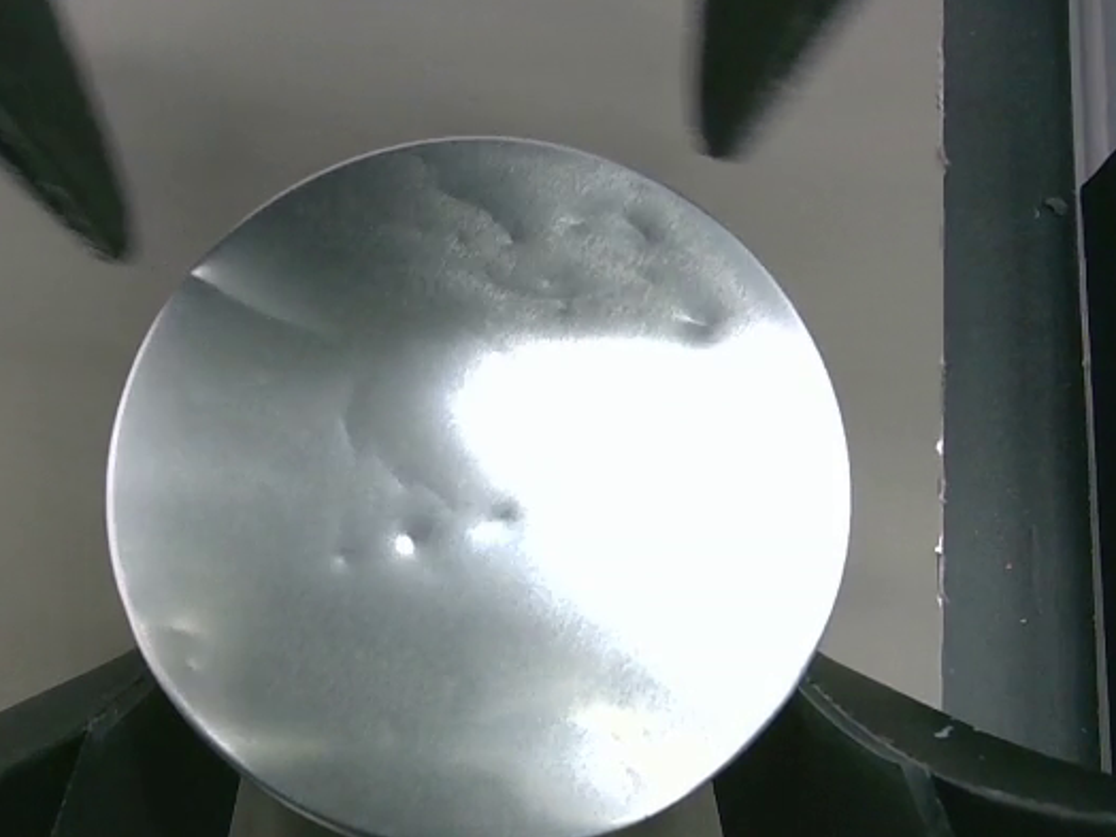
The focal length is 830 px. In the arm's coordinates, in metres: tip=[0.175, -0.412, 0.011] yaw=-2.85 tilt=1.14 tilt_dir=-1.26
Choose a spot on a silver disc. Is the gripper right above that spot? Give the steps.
Silver disc: at (480, 482)
Where the gripper would land: (474, 613)
Gap right in the image: about 0.004 m
Gap up in the image: about 0.005 m
Image right, in the arm's axes = (cos(yaw), sin(yaw)) = (cos(-2.85), sin(-2.85)) = (-0.958, -0.287)
Image up, in the arm's axes = (-sin(yaw), cos(yaw)) = (0.287, -0.958)
Move = gap right * image right + gap up * image up = 0.004 * (-0.958, -0.287) + 0.005 * (0.287, -0.958) = (-0.002, -0.006) m
New position = tip + move = (0.175, -0.412) + (-0.002, -0.006) = (0.173, -0.418) m
Length of the move = sqrt((-0.002)^2 + (-0.006)^2) = 0.006 m
Lined up (within 0.02 m)? 0.006 < 0.02, so yes
